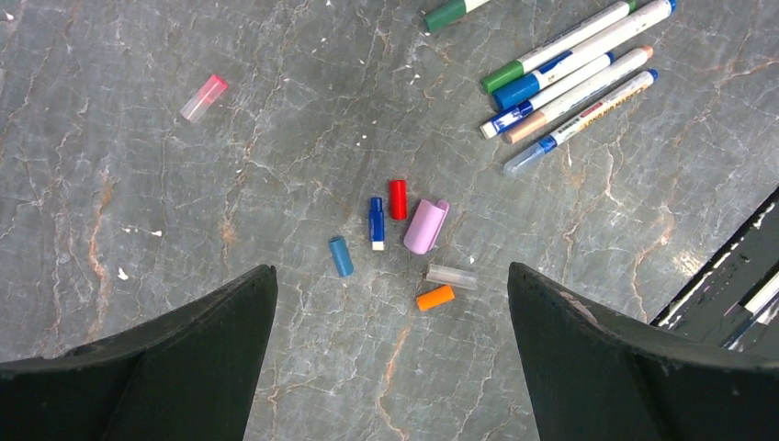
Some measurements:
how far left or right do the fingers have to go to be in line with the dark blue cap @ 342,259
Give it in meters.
0.040 meters left.
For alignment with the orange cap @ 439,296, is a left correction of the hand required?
No.
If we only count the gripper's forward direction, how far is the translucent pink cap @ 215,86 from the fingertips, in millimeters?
184 millimeters.
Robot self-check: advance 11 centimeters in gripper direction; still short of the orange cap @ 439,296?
No.
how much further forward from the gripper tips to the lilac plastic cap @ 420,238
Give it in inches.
4.0 inches.
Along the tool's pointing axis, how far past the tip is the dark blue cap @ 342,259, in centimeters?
9.7 centimeters.
